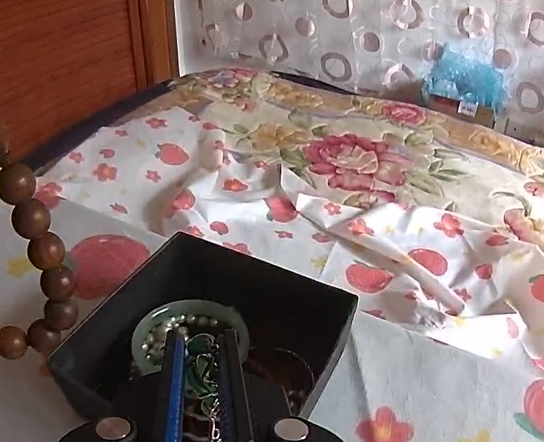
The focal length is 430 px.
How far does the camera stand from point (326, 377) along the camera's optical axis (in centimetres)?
22.7

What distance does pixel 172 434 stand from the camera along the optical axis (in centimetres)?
7.7

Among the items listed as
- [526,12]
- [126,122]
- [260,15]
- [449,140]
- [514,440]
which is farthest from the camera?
[260,15]

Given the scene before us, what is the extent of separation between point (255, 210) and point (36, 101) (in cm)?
63.3

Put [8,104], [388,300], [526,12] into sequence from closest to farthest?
1. [388,300]
2. [8,104]
3. [526,12]

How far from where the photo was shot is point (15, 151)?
0.927m

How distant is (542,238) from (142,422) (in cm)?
99.4

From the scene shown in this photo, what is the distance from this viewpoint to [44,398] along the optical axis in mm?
233

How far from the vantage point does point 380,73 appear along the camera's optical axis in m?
1.923

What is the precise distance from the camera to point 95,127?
1011mm

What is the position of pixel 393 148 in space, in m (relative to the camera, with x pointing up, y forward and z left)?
(0.191, 1.111, -0.326)

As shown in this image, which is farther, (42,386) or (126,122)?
(126,122)

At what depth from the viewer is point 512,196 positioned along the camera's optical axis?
0.964m

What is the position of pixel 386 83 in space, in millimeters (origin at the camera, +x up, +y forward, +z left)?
(645, 1935, -560)

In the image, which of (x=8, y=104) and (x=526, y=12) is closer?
(x=8, y=104)

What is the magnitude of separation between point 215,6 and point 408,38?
0.985 m

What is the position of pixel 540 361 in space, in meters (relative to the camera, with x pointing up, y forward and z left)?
(-0.185, 0.497, -0.385)

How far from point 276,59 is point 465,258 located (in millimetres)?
1623

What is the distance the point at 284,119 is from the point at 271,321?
3.350ft

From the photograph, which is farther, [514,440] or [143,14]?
[143,14]

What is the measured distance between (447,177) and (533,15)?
114.3 centimetres

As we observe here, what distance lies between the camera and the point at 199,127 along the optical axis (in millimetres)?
1090

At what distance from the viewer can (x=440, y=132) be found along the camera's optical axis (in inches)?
46.29
